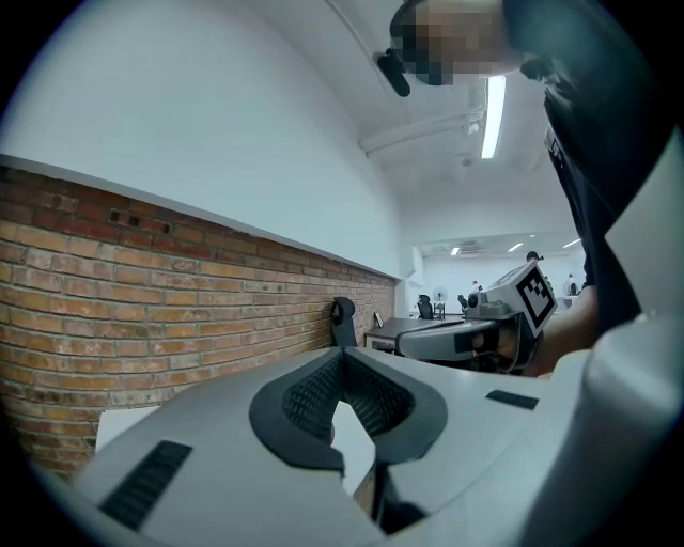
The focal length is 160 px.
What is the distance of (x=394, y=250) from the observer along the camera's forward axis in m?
2.454

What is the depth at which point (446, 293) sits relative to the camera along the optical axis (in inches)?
199.44

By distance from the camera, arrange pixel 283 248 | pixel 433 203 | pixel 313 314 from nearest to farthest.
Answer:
1. pixel 283 248
2. pixel 313 314
3. pixel 433 203

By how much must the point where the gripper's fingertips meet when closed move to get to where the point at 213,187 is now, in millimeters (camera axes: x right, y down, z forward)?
(-426, -331, 309)

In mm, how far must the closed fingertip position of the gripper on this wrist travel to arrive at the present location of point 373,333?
1701

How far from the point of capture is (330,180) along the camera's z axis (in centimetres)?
101.7

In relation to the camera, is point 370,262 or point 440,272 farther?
point 440,272

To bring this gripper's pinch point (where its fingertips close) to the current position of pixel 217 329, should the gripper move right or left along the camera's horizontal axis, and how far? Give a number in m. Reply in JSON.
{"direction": "left", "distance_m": 0.492}

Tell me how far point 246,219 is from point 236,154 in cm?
26.8

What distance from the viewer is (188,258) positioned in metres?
0.461

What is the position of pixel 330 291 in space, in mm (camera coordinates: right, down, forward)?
(-67, 148, 1199)

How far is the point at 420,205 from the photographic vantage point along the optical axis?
279.8cm

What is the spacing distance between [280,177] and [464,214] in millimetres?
3061

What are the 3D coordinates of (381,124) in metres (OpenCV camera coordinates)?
(0.507, -1.810, 1.552)

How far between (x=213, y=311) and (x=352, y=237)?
1013mm

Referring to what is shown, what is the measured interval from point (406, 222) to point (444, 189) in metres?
0.971

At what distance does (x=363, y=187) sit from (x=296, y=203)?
1030mm

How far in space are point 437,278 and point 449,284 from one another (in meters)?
0.474

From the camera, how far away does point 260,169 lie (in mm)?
571

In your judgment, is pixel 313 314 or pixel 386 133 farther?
pixel 386 133

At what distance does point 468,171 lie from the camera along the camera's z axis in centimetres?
204.8

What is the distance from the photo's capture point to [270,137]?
0.601 metres

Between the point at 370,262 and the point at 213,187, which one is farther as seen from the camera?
the point at 370,262

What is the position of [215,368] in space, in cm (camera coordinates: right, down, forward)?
(-49.6, 38.7, 49.5)

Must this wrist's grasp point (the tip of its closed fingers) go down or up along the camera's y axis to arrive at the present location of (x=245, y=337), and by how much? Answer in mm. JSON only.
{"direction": "down", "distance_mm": 239}

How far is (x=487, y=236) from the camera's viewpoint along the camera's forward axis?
2.169m

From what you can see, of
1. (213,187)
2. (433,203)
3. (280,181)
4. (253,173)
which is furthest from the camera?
(433,203)
